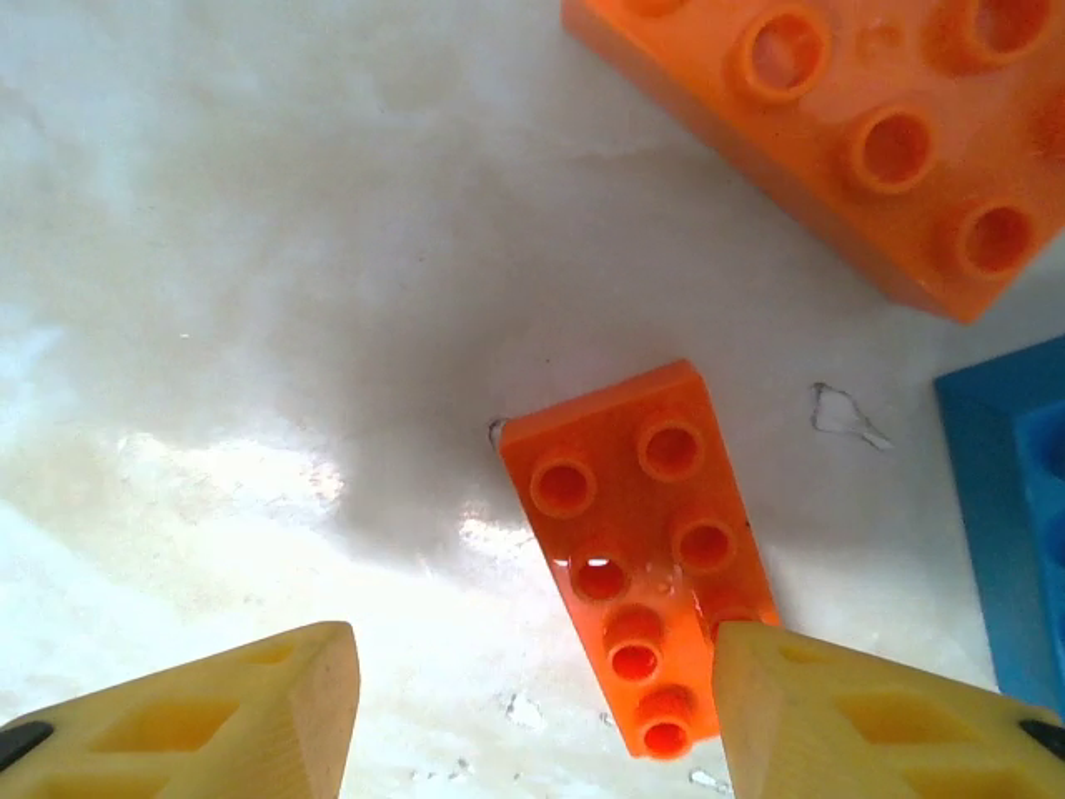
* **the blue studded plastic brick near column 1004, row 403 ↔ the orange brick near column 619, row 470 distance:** 5 cm.
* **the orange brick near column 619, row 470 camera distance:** 9 cm.
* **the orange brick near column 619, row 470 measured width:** 3 cm.
